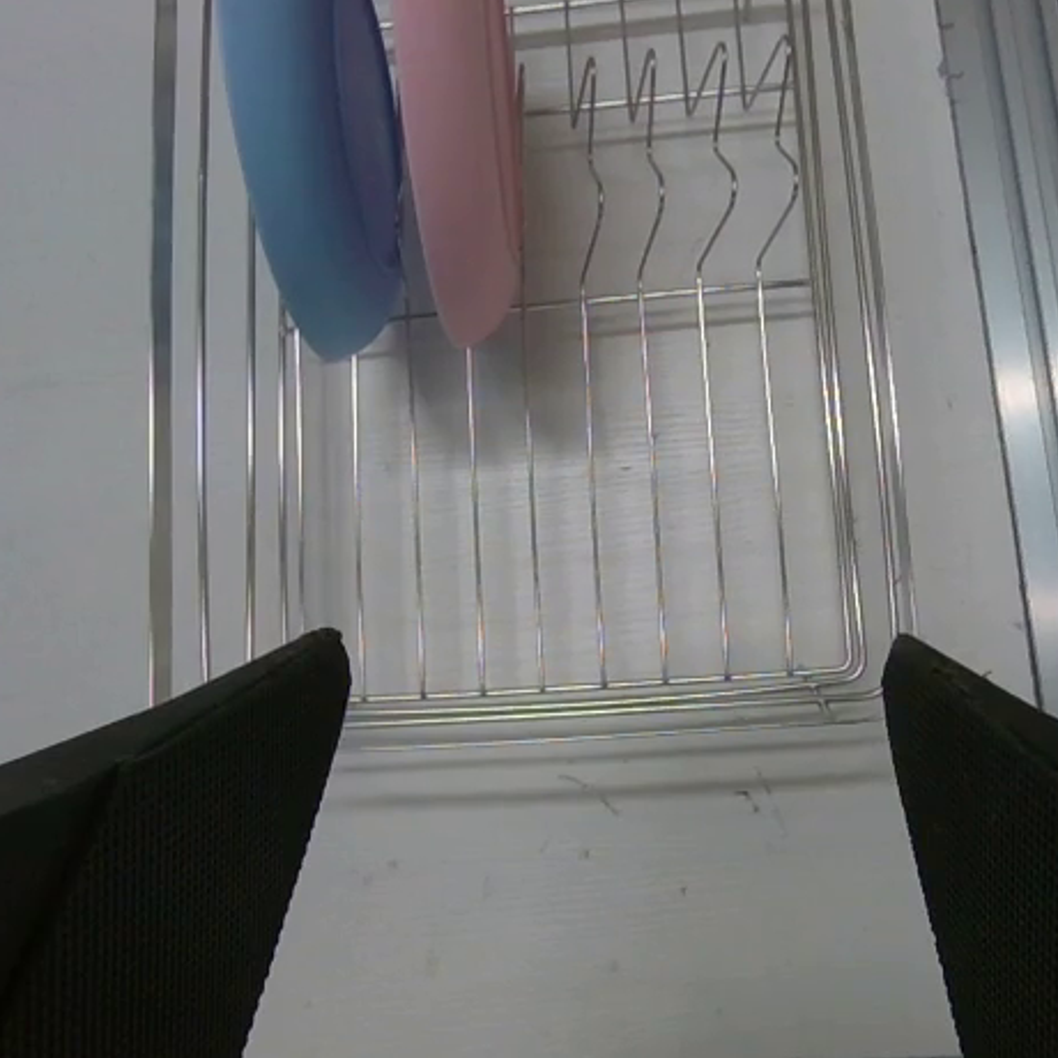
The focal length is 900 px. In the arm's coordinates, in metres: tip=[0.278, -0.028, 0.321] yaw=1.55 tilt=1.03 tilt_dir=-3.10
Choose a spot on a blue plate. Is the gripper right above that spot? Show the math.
Blue plate: pixel (316, 123)
Where the gripper would land: (696, 669)
Gap right in the picture ≈ -0.124 m
Gap up in the picture ≈ 0.185 m
Picture right, in the arm's axes = (cos(yaw), sin(yaw)) = (cos(1.55), sin(1.55)) = (0.021, 1.000)
Picture up, in the arm's axes = (-sin(yaw), cos(yaw)) = (-1.000, 0.021)
Move = gap right × picture right + gap up × picture up = -0.124 × (0.021, 1.000) + 0.185 × (-1.000, 0.021) = (-0.188, -0.120) m
Goal = tip + move = (0.278, -0.028) + (-0.188, -0.120) = (0.090, -0.148) m
Length of the move = √((-0.188)² + (-0.120)²) = 0.223 m
Lined up (within 0.02 m)? 0.223 ≥ 0.02, so no
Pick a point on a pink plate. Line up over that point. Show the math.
Pink plate: pixel (454, 54)
Where the gripper would land: (696, 669)
Gap right in the picture ≈ -0.073 m
Gap up in the picture ≈ 0.202 m
Picture right, in the arm's axes = (cos(yaw), sin(yaw)) = (cos(1.55), sin(1.55)) = (0.021, 1.000)
Picture up, in the arm's axes = (-sin(yaw), cos(yaw)) = (-1.000, 0.021)
Move = gap right × picture right + gap up × picture up = -0.073 × (0.021, 1.000) + 0.202 × (-1.000, 0.021) = (-0.204, -0.069) m
Goal = tip + move = (0.278, -0.028) + (-0.204, -0.069) = (0.074, -0.097) m
Length of the move = √((-0.204)² + (-0.069)²) = 0.215 m
Lined up before the move (within 0.02 m)? 0.215 ≥ 0.02, so no
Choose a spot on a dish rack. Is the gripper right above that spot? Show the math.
Dish rack: pixel (608, 520)
Where the gripper would land: (696, 669)
Gap right in the picture ≈ -0.046 m
Gap up in the picture ≈ 0.076 m
Picture right, in the arm's axes = (cos(yaw), sin(yaw)) = (cos(1.55), sin(1.55)) = (0.021, 1.000)
Picture up, in the arm's axes = (-sin(yaw), cos(yaw)) = (-1.000, 0.021)
Move = gap right × picture right + gap up × picture up = -0.046 × (0.021, 1.000) + 0.076 × (-1.000, 0.021) = (-0.077, -0.044) m
Goal = tip + move = (0.278, -0.028) + (-0.077, -0.044) = (0.201, -0.072) m
Length of the move = √((-0.077)² + (-0.044)²) = 0.089 m
Lined up (within 0.02 m)? 0.089 ≥ 0.02, so no
